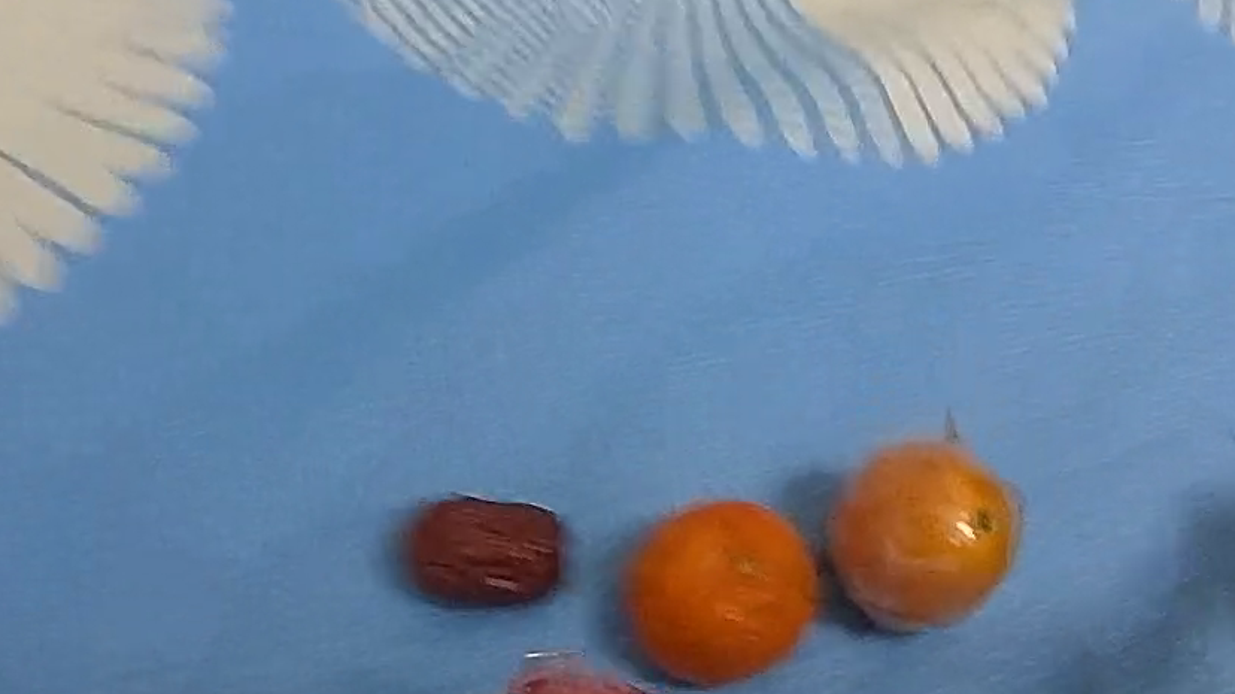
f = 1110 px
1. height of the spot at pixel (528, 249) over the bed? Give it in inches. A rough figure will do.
0
